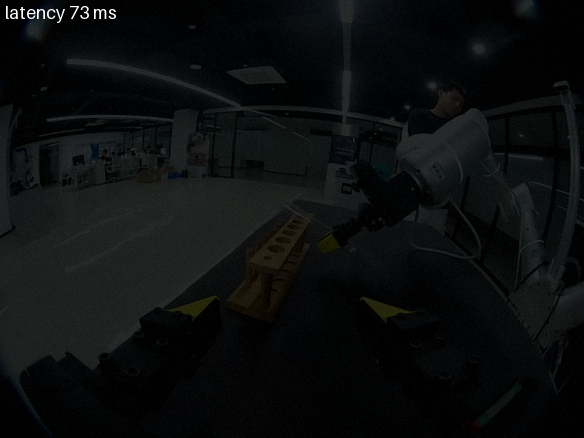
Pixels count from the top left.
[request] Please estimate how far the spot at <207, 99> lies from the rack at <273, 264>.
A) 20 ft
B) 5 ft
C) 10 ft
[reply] A
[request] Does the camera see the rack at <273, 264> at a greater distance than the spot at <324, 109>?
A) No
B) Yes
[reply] A
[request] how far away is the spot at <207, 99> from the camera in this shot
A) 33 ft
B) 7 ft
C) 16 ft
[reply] C
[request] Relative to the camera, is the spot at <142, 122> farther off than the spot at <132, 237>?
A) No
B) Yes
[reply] B
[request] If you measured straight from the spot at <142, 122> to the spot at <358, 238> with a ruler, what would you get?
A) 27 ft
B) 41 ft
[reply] A
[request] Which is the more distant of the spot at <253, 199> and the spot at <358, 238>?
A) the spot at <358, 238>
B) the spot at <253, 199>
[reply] B
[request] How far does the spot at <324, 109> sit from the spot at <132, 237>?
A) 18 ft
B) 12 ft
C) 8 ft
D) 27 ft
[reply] A
